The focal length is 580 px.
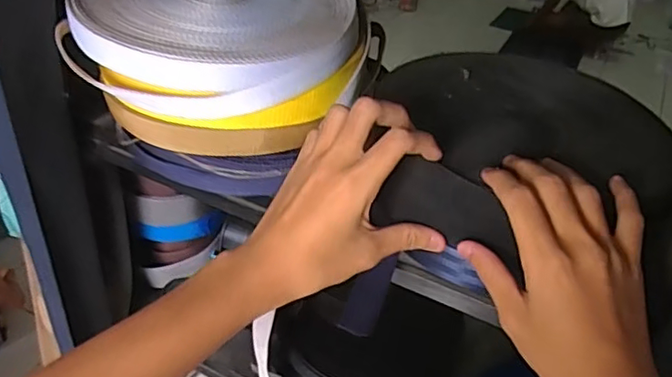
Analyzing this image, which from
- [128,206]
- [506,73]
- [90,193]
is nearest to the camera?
[506,73]

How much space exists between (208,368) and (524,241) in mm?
480

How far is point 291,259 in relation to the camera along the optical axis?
34.0cm

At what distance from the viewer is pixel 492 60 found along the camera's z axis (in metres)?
0.522

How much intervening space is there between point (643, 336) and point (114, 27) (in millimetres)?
407

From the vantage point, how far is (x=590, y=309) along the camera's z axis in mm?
297

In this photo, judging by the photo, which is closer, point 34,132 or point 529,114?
point 529,114

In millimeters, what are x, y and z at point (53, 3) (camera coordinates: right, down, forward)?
(-225, -148, 463)

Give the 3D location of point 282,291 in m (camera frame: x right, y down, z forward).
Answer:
(-0.031, 0.061, 0.339)

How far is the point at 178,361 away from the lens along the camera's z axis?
308 millimetres

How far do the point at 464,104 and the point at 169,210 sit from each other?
385 mm

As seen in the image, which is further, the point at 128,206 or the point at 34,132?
the point at 128,206

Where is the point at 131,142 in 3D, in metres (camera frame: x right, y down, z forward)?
(-0.179, -0.040, 0.505)

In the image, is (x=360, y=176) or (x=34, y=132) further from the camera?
(x=34, y=132)

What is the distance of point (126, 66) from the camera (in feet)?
1.448

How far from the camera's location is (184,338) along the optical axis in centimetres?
31.1

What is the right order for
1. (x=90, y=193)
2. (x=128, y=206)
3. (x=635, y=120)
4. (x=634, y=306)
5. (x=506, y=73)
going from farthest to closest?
(x=128, y=206)
(x=90, y=193)
(x=506, y=73)
(x=635, y=120)
(x=634, y=306)

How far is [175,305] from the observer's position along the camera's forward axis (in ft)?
1.066

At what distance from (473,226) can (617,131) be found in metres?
0.147

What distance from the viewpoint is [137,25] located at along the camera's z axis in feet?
1.451

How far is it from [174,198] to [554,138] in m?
0.429

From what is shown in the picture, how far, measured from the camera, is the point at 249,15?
0.478 metres

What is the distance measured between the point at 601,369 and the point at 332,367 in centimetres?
34.5
